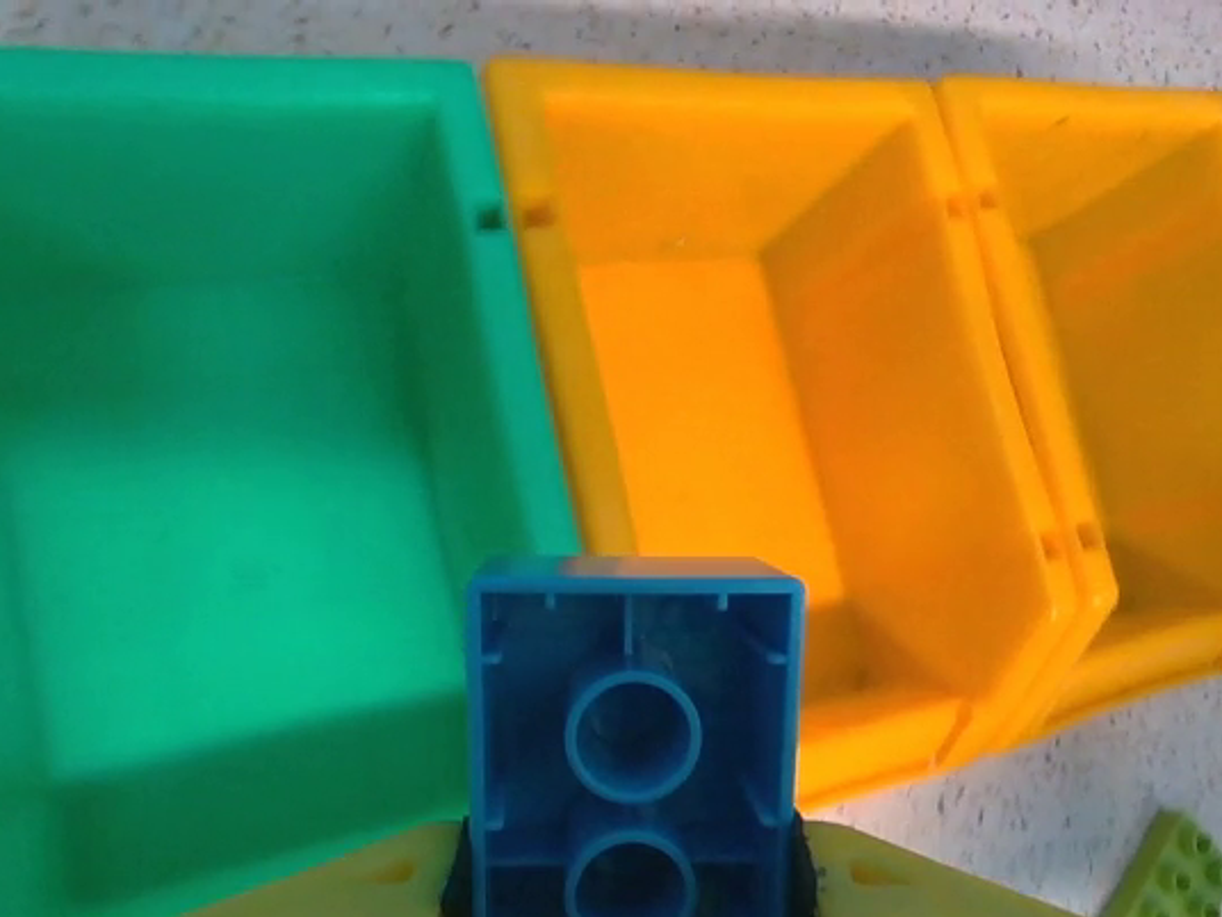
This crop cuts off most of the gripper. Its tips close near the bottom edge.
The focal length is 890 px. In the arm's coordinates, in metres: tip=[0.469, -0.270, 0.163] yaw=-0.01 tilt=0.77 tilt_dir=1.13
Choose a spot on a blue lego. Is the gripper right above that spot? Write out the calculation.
Blue lego: pixel (634, 683)
Where the gripper would land: (629, 872)
Gap right in the picture ~ -0.002 m
Gap up in the picture ~ 0.020 m
Picture right, in the arm's axes = (cos(yaw), sin(yaw)) = (cos(-0.01), sin(-0.01)) = (1.000, -0.010)
Picture up, in the arm's axes = (-sin(yaw), cos(yaw)) = (0.010, 1.000)
Move = gap right * picture right + gap up * picture up = -0.002 * (1.000, -0.010) + 0.020 * (0.010, 1.000) = (-0.002, 0.020) m
New position = tip + move = (0.469, -0.270) + (-0.002, 0.020) = (0.467, -0.250) m
Length of the move = sqrt((-0.002)**2 + 0.020**2) = 0.02010 m
Lined up (within 0.02 m)? 0.02010 >= 0.02, so no
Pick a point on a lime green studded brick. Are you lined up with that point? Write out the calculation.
Lime green studded brick: pixel (1172, 890)
Where the gripper would land: (629, 872)
Gap right in the picture ~ 0.251 m
Gap up in the picture ~ -0.036 m
Picture right, in the arm's axes = (cos(yaw), sin(yaw)) = (cos(-0.01), sin(-0.01)) = (1.000, -0.010)
Picture up, in the arm's axes = (-sin(yaw), cos(yaw)) = (0.010, 1.000)
Move = gap right * picture right + gap up * picture up = 0.251 * (1.000, -0.010) + (-0.036) * (0.010, 1.000) = (0.251, -0.039) m
New position = tip + move = (0.469, -0.270) + (0.251, -0.039) = (0.720, -0.309) m
Length of the move = sqrt(0.251**2 + (-0.039)**2) = 0.254 m
Lined up (within 0.02 m)? 0.254 >= 0.02, so no
